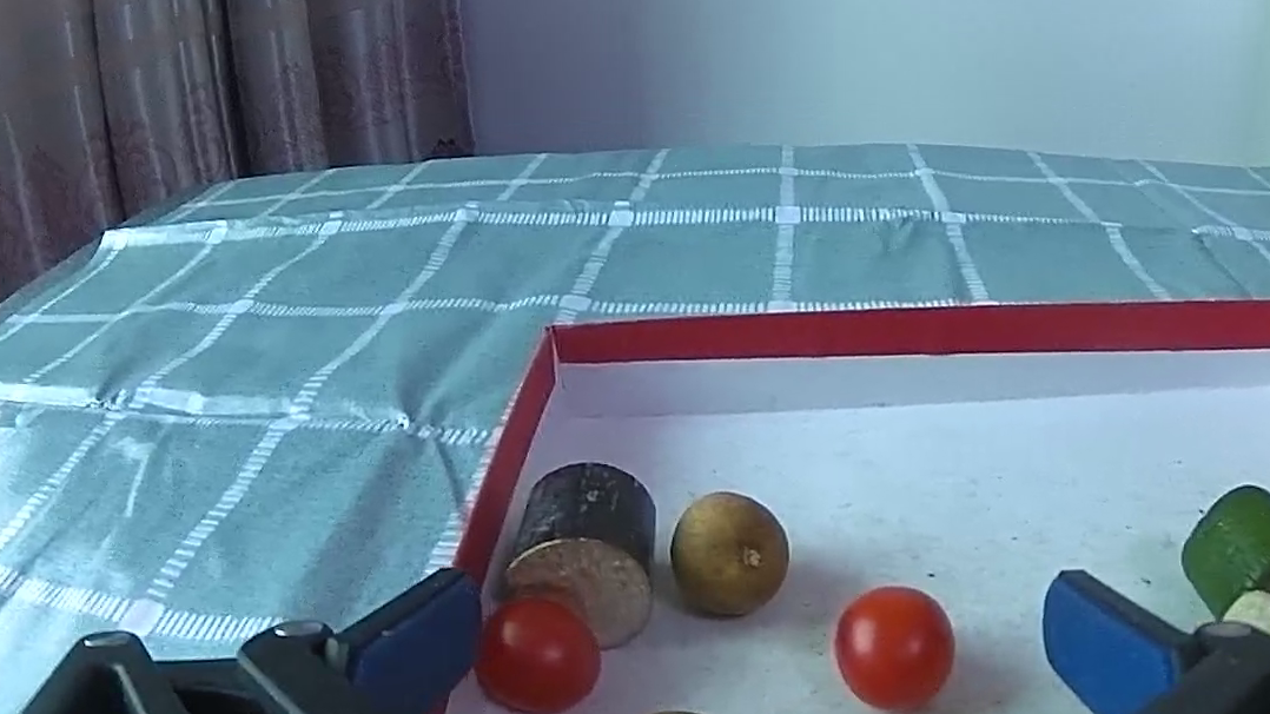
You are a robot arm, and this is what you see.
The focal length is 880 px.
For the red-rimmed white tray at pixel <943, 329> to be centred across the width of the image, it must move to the left.
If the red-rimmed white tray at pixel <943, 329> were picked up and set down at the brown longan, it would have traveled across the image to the left.
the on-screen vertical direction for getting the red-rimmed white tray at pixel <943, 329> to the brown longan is down
